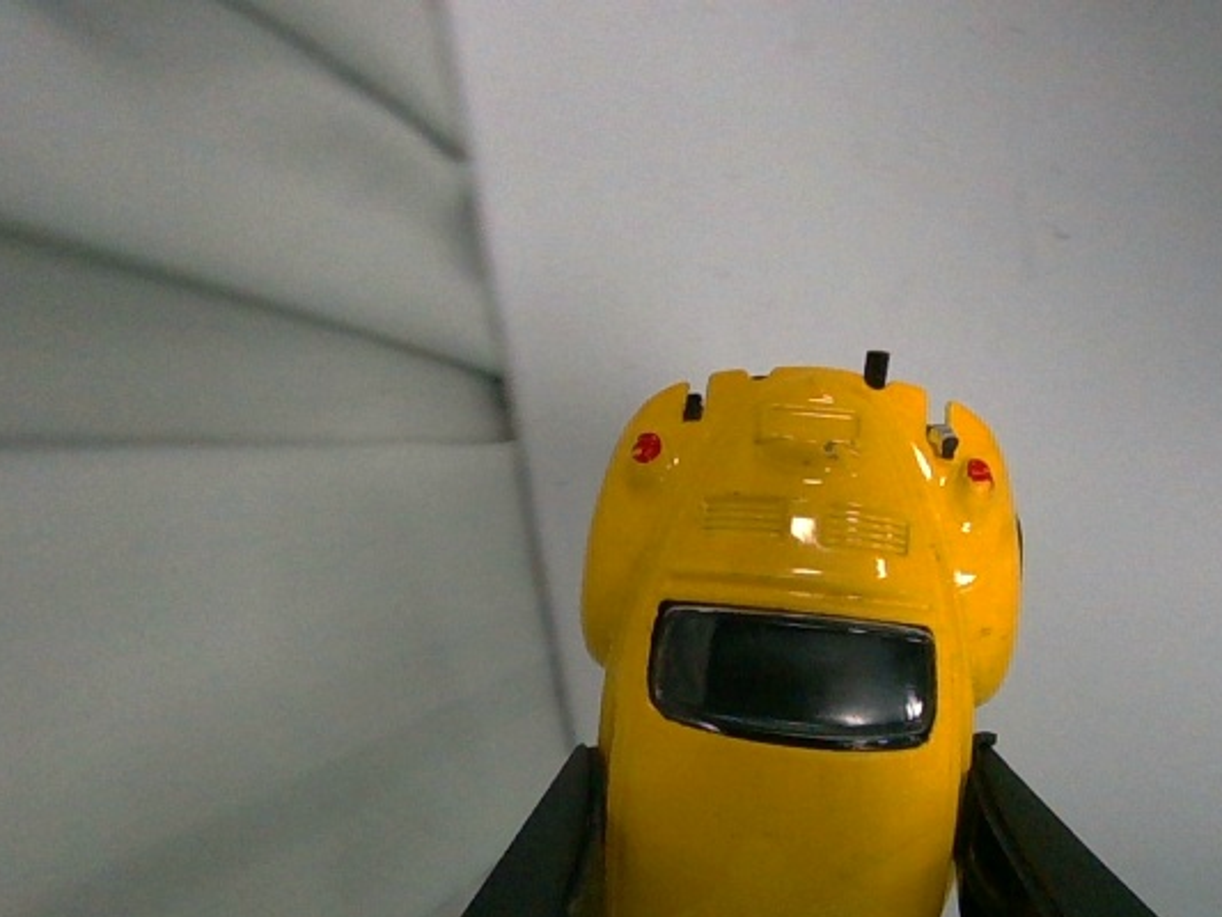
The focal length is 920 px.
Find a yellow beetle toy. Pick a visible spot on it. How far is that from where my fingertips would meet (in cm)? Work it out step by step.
Where the fingertips would meet: pixel (758, 756), depth ≈ 10.2 cm
Yellow beetle toy: pixel (799, 709), depth ≈ 8.2 cm
Ahead = object depth - fingertip depth = 8.2 - 10.2 = -2.0 cm
Right of the fingertips ≈ 0.2 cm
Down from the fingertips ≈ -0.8 cm
Distance = √(ahead² + right² + down²) = √((-2.0)² + 0.2² + (-0.8)²) = 2.2 cm
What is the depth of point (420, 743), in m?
0.246
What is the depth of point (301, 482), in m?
0.216
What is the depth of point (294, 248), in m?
0.222
